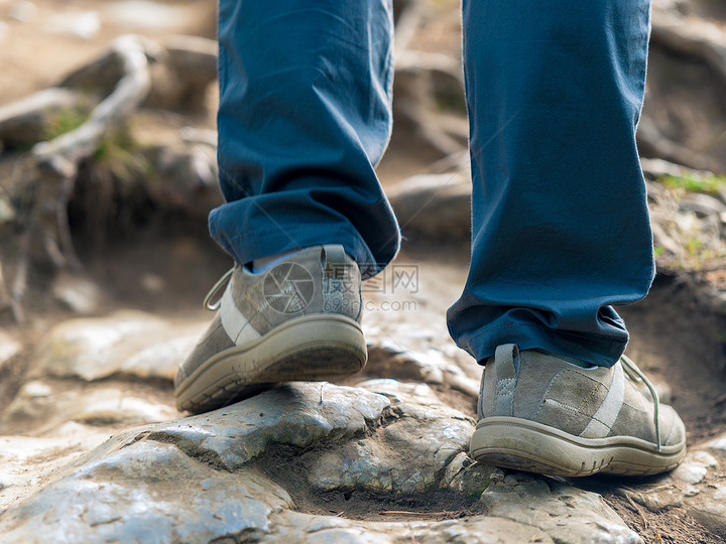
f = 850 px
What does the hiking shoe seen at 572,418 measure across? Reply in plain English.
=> Side to side, the width of the hiking shoe seen at 572,418 is about 9.0 cm.
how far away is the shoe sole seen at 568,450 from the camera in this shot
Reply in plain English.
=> Relative to the camera, the shoe sole seen at 568,450 sits at a depth of 68.4 cm.
